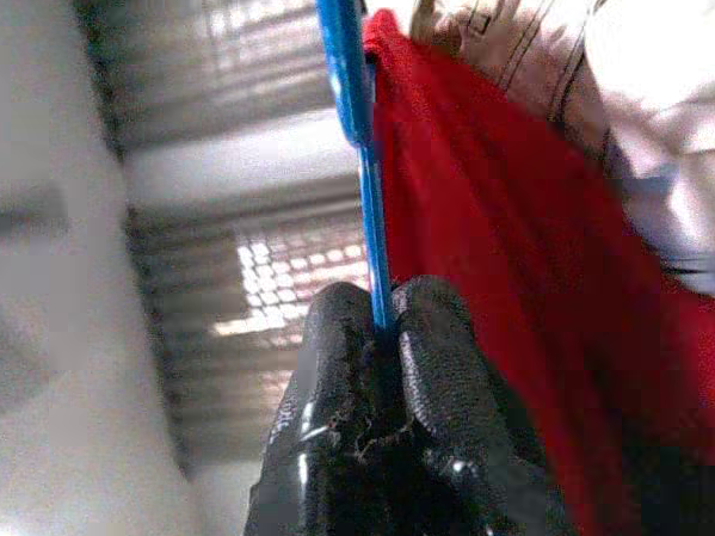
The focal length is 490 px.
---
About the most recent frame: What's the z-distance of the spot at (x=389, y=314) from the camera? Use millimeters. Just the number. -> 79
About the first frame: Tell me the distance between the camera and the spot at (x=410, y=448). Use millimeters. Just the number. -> 61
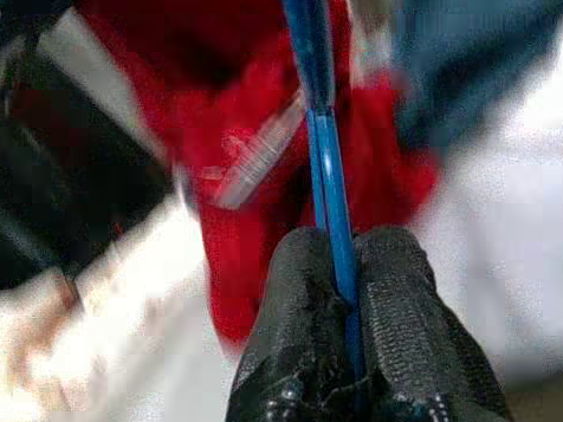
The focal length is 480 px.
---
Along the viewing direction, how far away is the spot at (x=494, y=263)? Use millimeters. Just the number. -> 236
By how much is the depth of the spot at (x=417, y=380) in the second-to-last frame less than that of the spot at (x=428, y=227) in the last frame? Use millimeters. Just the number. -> 236
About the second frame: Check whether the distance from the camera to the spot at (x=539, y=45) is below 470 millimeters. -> Yes.
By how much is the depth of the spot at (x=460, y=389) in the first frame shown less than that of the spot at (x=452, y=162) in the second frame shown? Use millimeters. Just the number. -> 275
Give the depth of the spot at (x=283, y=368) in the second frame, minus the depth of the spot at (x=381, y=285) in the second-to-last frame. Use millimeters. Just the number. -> -22
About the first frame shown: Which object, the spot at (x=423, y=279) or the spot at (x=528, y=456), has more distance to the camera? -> spot at (x=423, y=279)
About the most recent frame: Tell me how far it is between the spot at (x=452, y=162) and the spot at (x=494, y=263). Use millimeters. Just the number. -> 121
